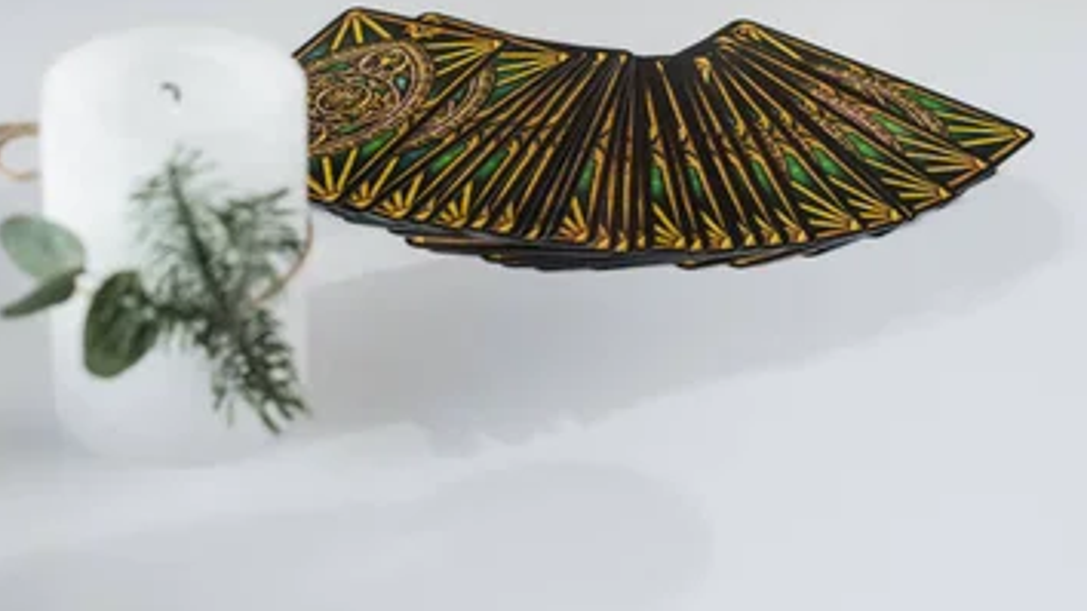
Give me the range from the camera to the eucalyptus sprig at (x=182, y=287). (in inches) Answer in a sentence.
The eucalyptus sprig at (x=182, y=287) lies at roughly 40.2 in from the camera.
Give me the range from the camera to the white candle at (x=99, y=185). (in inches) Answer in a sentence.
The white candle at (x=99, y=185) lies at roughly 40.3 in from the camera.
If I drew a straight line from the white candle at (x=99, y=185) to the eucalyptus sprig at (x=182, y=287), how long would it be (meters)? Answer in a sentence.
The 3D distance between the white candle at (x=99, y=185) and the eucalyptus sprig at (x=182, y=287) comes to 0.043 m.
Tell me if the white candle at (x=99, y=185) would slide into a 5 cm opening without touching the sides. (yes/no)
no
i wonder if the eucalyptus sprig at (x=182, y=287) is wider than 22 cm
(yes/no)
no
